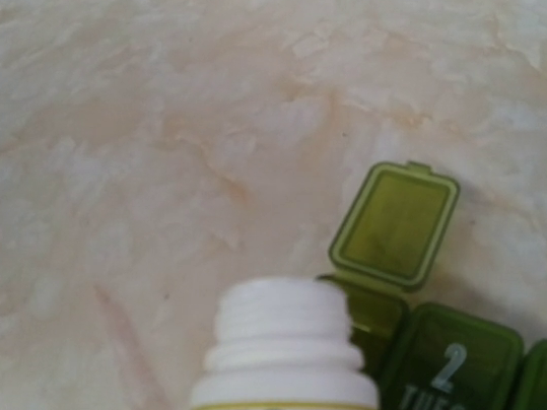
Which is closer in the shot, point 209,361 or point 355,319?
point 209,361

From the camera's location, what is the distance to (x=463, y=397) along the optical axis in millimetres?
107

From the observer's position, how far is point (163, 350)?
0.531 ft

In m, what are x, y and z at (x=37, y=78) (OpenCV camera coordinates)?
(-0.145, -0.078, 0.298)

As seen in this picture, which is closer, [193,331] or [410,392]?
[410,392]

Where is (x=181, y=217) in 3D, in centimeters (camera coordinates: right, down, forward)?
(-3.5, 0.5, 19.6)

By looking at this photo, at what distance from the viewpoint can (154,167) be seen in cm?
21.7

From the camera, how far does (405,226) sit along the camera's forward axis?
14.7 cm

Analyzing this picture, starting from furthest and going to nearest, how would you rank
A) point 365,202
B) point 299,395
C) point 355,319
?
point 365,202, point 355,319, point 299,395

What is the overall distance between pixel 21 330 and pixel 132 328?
4.8 centimetres

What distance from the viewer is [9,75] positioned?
0.311 meters

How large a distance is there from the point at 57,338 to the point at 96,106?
0.131 meters

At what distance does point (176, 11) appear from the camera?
30.2 cm

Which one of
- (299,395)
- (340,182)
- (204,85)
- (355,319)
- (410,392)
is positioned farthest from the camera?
(204,85)

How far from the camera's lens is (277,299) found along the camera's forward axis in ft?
0.289

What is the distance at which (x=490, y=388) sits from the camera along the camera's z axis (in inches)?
4.21

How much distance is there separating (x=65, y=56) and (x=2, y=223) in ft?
0.431

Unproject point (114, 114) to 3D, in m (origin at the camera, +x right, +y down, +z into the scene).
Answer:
(-0.079, -0.045, 0.250)

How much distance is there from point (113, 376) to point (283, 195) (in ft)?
0.285

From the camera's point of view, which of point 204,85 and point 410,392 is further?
point 204,85

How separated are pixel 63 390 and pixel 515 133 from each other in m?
0.184

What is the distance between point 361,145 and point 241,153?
0.049m

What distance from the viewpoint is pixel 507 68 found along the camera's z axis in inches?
7.98
